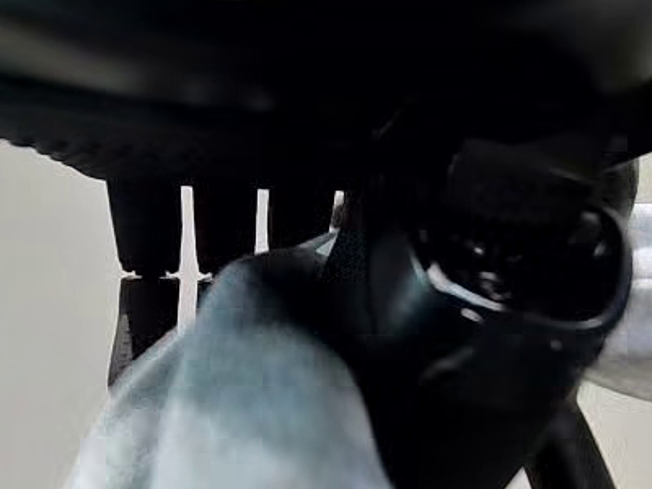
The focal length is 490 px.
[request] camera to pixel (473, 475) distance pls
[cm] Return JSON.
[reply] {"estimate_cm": 7.1}
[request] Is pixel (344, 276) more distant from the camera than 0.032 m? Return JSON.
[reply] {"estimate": true}
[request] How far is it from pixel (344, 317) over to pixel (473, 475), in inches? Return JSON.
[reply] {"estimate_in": 1.1}
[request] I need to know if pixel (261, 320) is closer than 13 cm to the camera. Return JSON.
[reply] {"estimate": true}
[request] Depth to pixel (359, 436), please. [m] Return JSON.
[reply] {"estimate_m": 0.064}
